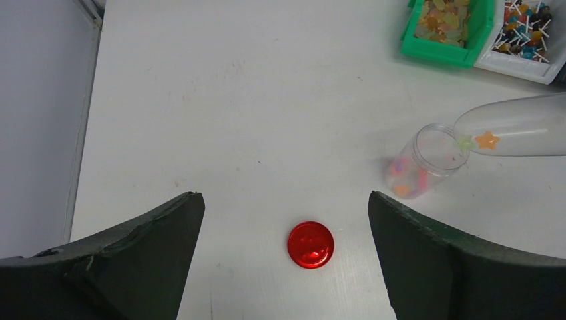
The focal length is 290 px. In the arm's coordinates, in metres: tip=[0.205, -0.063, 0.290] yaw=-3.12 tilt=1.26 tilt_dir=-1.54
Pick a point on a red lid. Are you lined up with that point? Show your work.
Red lid: pixel (311, 240)
Where the gripper would land if lowered straight down: (292, 248)
Offset right in the image ≈ 0.026 m
Offset up in the image ≈ 0.010 m
Image right, in the arm's axes = (cos(yaw), sin(yaw)) = (cos(-3.12), sin(-3.12)) = (-1.000, -0.022)
Image up, in the arm's axes = (-sin(yaw), cos(yaw)) = (0.022, -1.000)
Move = offset right × image right + offset up × image up = 0.026 × (-1.000, -0.022) + 0.010 × (0.022, -1.000) = (-0.026, -0.011) m
Target = tip + move = (0.205, -0.063) + (-0.026, -0.011) = (0.179, -0.074) m
Length of the move = √((-0.026)² + (-0.011)²) = 0.028 m
Lined up (within 0.02 m)? 0.028 ≥ 0.02, so no
